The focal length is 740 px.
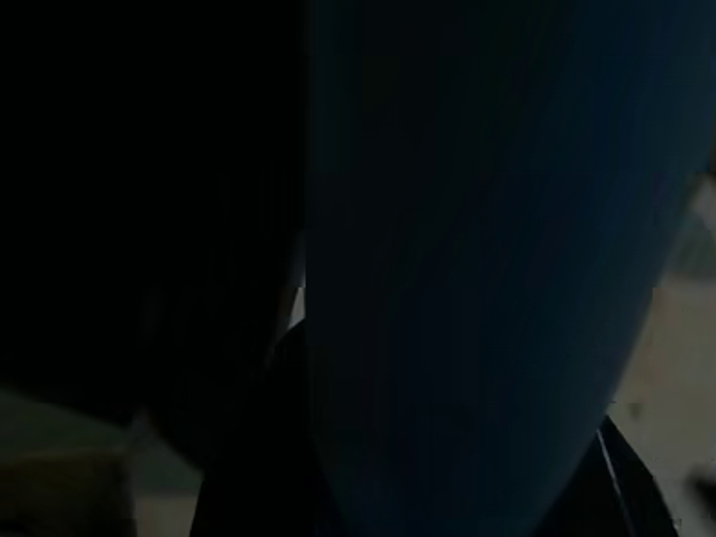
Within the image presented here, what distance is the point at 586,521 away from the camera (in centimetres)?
6.6

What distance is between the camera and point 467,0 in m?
0.04

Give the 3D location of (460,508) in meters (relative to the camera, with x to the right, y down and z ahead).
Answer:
(0.009, 0.020, 0.061)

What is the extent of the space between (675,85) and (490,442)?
0.095ft

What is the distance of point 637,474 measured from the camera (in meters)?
0.07

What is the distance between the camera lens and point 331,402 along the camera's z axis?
6.1cm

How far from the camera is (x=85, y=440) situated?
0.86 m

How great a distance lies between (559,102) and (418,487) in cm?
3.3

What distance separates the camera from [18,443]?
0.84m

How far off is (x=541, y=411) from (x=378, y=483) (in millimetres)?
15

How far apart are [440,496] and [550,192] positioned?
27 mm

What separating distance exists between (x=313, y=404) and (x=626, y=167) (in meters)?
0.03

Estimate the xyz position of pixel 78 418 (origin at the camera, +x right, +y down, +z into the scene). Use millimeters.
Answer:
(-328, 176, 871)

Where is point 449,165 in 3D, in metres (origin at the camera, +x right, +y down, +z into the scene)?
(0.006, -0.007, 0.049)

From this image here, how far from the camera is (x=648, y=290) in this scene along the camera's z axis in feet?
0.19

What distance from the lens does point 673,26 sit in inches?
1.74

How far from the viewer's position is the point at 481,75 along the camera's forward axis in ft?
0.15
